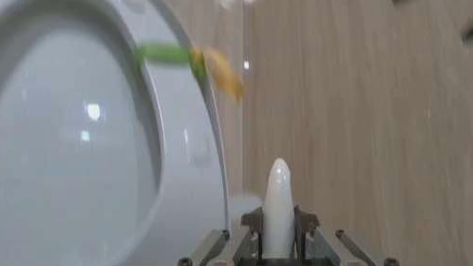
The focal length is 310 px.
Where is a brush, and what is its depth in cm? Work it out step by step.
Position in the image: (277, 197)
Edge pixels: (262, 209), (293, 209)
Size in pixels = 293 - 262 = 31 px
Real size ~ 1.9 cm
Distance from the camera = focal length * real size / size in pixels = 310 * 1.9 / 31 = 19.0 cm
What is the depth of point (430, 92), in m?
0.527
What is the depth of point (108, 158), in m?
0.410
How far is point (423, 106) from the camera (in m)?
0.535
